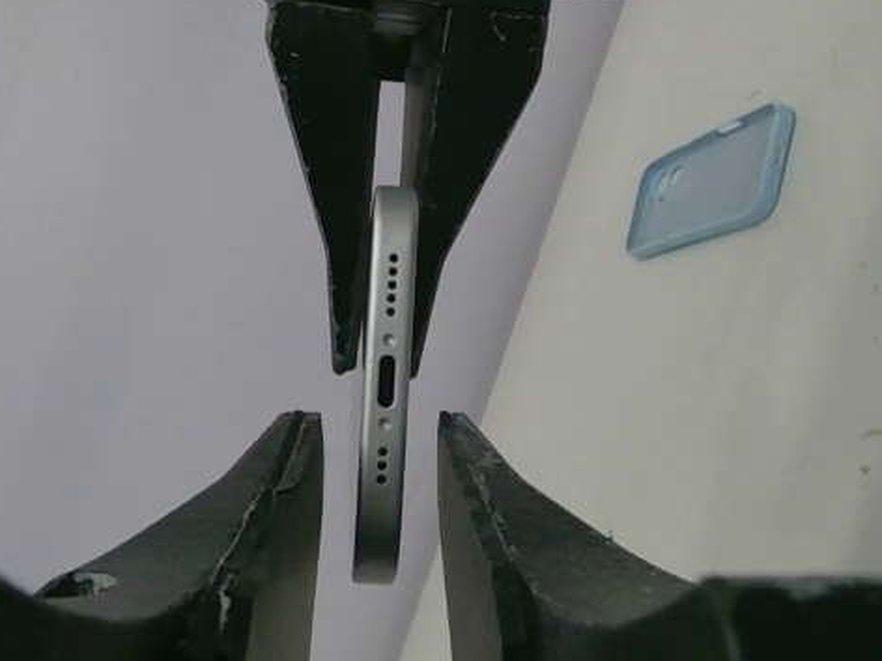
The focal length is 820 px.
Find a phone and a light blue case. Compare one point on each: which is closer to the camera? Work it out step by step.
Phone: pixel (397, 208), depth ≈ 13.2 cm
Light blue case: pixel (711, 185), depth ≈ 53.2 cm
Depths: 13.2 < 53.2
Closer: phone
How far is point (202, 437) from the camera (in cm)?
72.3
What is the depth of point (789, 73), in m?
0.495
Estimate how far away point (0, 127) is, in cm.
66.7
